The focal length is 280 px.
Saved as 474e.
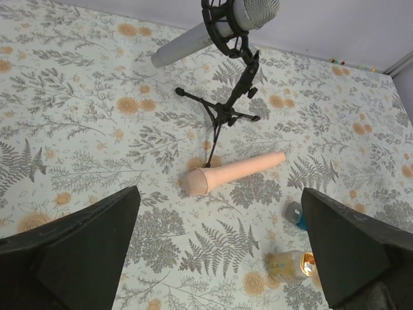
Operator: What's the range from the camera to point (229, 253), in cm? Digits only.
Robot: 49.4
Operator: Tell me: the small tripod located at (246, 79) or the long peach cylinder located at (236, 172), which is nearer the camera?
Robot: small tripod
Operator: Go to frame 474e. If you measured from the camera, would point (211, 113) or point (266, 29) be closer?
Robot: point (211, 113)
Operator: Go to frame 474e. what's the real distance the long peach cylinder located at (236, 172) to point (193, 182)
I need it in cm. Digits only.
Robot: 9.4
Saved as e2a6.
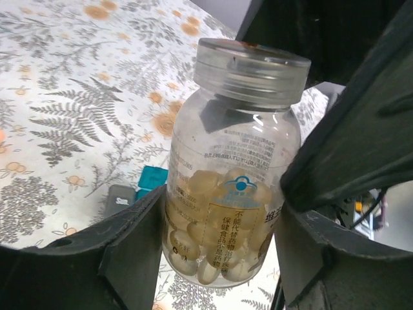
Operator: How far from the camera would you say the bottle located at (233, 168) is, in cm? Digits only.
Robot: 9.1
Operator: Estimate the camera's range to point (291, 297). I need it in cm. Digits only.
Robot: 10.1
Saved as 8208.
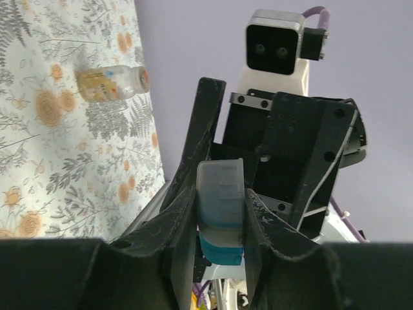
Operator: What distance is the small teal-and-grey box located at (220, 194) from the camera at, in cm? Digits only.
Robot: 12.7
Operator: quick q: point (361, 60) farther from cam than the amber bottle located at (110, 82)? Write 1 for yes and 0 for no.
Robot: 1
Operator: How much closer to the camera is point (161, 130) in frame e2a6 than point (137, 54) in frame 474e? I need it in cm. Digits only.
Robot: 21.2
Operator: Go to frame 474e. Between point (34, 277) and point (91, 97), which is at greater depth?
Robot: point (91, 97)
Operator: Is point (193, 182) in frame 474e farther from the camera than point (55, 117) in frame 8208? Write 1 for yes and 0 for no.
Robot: 1
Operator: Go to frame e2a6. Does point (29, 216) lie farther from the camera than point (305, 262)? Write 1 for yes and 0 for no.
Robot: 1
